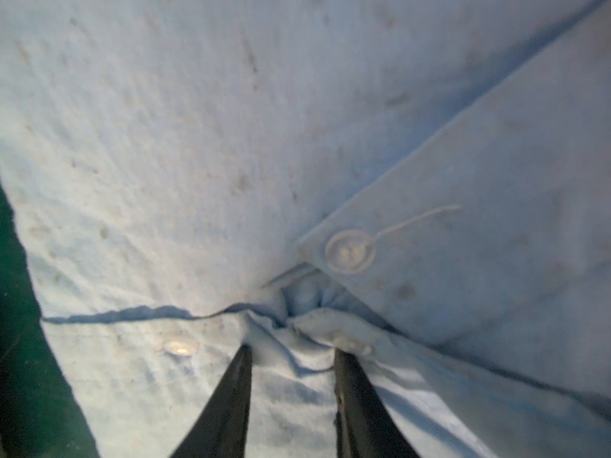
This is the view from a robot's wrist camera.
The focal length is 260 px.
- the spot at <185, 57> depth (from camera) (m): 0.063
- the spot at <125, 158> depth value (m): 0.074
- distance camera to the spot at <209, 426> (m): 0.061
- spatial distance the spot at <533, 303> to the spot at <209, 426> (m): 0.093
- the spot at <78, 82> distance from lens (m): 0.068
- the spot at <533, 303> distance from lens (m): 0.080
- distance from camera to the spot at <102, 429> (m): 0.129
- the spot at <25, 401> depth (m): 0.142
